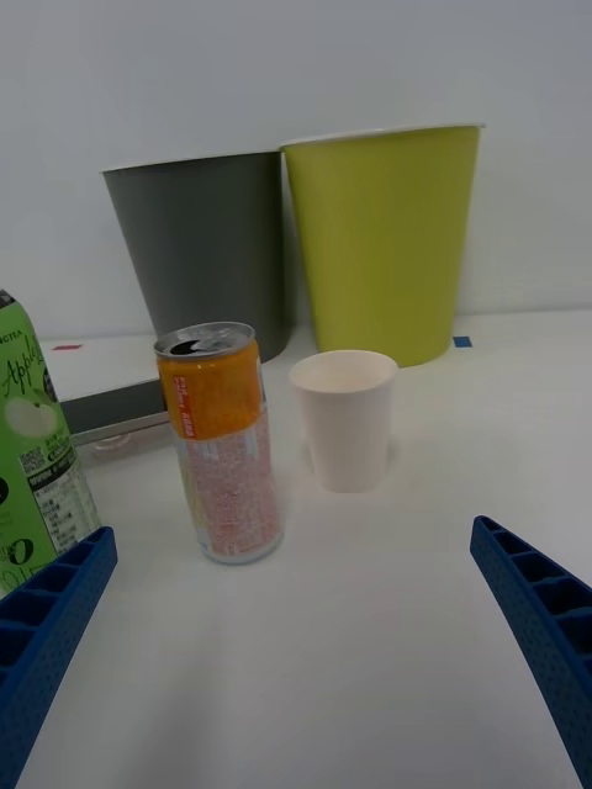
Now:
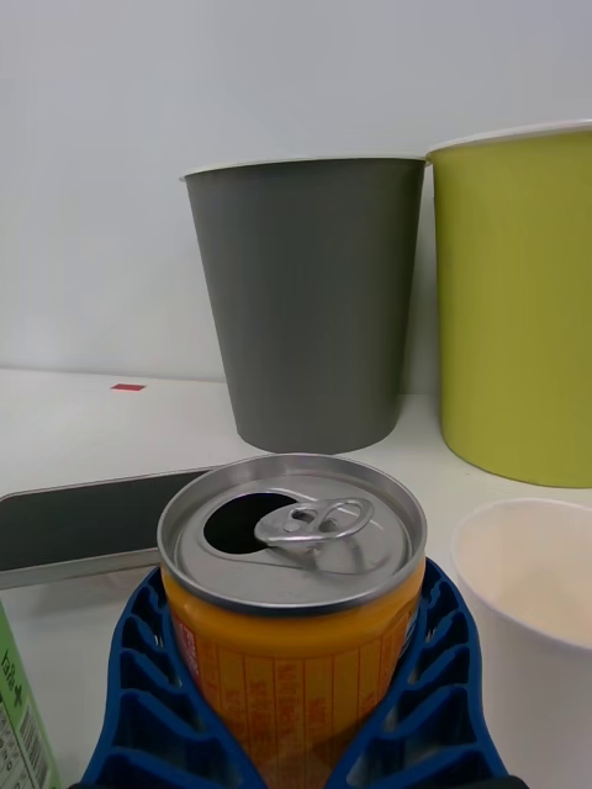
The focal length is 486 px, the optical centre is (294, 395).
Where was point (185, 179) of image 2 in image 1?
[103, 174]
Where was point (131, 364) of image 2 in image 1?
[64, 328]
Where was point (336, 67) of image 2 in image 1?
[208, 73]
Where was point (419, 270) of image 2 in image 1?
[291, 229]
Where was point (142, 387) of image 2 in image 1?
[80, 346]
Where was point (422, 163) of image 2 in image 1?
[278, 154]
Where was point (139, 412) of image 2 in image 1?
[83, 363]
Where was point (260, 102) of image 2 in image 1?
[151, 101]
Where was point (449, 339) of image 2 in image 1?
[310, 277]
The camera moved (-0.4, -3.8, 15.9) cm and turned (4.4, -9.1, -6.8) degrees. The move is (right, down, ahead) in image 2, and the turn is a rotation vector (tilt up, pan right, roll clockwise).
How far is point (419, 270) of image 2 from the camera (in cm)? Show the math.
Same point in image 1: (291, 229)
Lens distortion: small
Without the rotation = (291, 229) rotated by (-4.4, 9.1, 6.8) degrees = (385, 273)
Disparity in x = 385 - 419 = -34 px
Pixels from centre = 385 - 294 = 91 px
Depth = (focal length * move right - pixels from centre * move ahead) / disparity = (486 * (-0.4) - 91 * 15.9) / (-34) = (-194.4 - 1446.9) / (-34) = -1641.3 / (-34) = 48.3 cm
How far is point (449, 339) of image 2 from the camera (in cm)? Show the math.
Same point in image 1: (310, 277)
Lens distortion: small
Without the rotation = (310, 277) rotated by (-4.4, 9.1, 6.8) degrees = (399, 321)
Disparity in x = 399 - 449 = -50 px
Pixels from centre = 399 - 294 = 105 px
Depth = (focal length * move right - pixels from centre * move ahead) / disparity = (486 * (-0.4) - 105 * 15.9) / (-50) = (-194.4 - 1669.5) / (-50) = -1863.9 / (-50) = 37.3 cm
